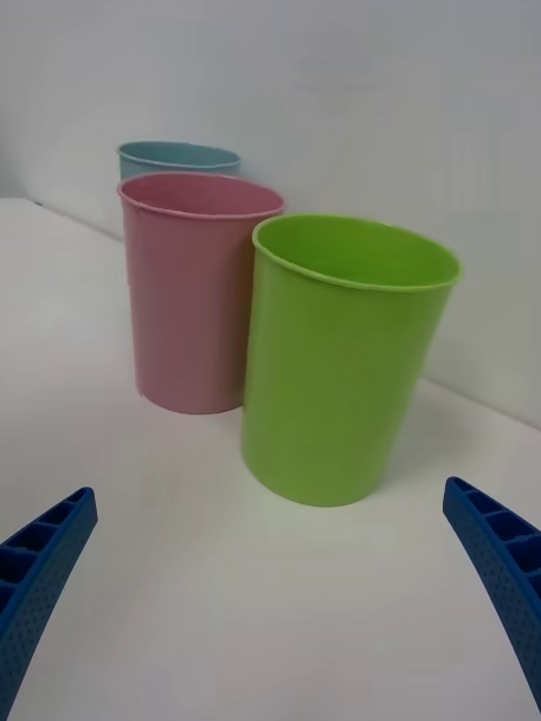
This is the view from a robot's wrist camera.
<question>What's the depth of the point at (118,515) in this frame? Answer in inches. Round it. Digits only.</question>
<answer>15</answer>
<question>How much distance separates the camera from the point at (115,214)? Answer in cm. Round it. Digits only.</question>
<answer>90</answer>
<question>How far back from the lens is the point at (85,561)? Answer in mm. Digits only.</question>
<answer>349</answer>
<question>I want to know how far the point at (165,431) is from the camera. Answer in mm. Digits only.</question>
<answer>479</answer>
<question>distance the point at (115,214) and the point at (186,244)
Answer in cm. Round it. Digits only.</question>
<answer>59</answer>
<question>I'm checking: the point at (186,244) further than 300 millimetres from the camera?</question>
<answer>yes</answer>
